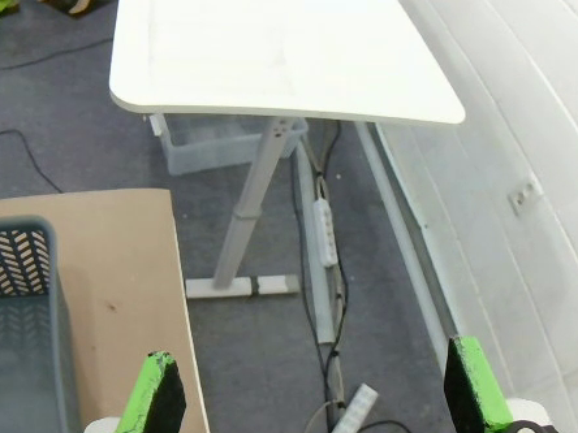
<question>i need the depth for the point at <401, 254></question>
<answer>68.2 in</answer>
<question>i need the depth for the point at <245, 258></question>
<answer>61.8 in</answer>
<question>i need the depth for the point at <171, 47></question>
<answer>27.3 in</answer>
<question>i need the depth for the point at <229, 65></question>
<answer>27.5 in</answer>
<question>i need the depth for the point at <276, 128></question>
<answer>33.4 in</answer>
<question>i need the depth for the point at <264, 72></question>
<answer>27.8 in</answer>
